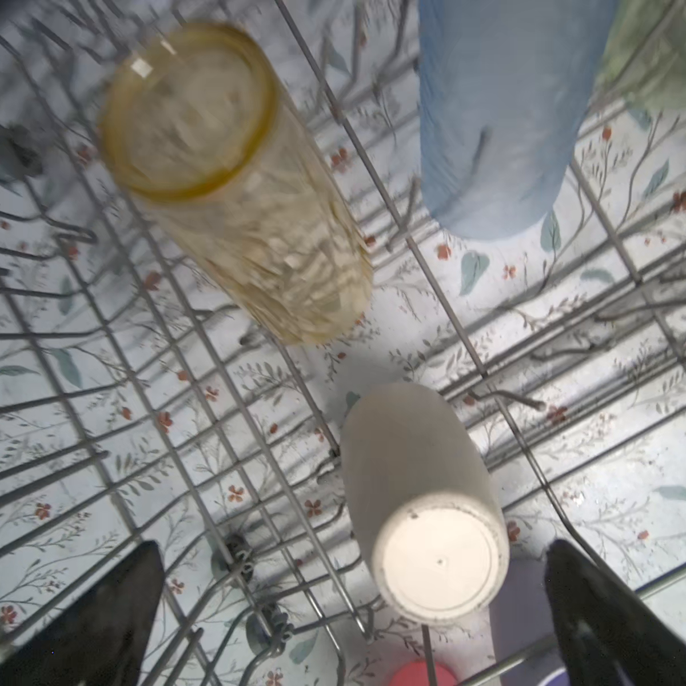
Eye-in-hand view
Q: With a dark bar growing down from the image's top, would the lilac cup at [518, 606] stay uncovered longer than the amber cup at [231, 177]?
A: yes
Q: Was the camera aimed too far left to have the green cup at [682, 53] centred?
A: yes
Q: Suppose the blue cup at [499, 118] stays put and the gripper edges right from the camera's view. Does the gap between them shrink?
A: yes
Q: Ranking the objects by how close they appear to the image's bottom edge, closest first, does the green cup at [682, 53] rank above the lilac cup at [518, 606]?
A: no
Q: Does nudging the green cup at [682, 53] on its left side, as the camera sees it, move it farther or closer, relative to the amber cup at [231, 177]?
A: farther
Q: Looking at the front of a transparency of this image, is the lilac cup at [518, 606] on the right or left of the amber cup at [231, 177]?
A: right
